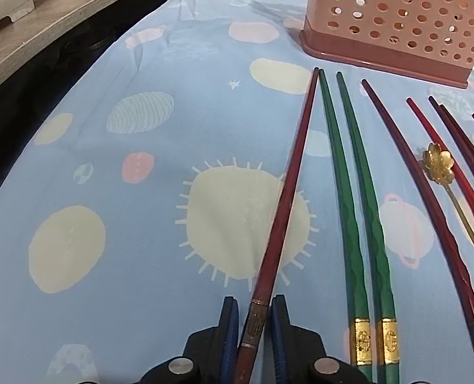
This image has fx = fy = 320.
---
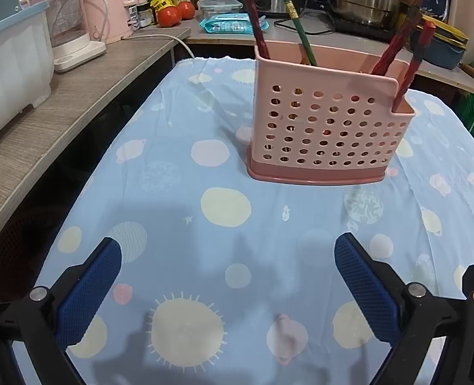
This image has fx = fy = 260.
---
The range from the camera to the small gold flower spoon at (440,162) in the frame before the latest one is 16.4 cm.
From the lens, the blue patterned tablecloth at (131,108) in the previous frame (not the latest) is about 20.6 cm away.
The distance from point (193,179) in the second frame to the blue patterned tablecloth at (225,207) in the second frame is 5.5 cm.
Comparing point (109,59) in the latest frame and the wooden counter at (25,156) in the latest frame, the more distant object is point (109,59) in the latest frame.
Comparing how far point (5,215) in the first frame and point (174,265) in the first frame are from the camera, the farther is point (5,215) in the first frame.
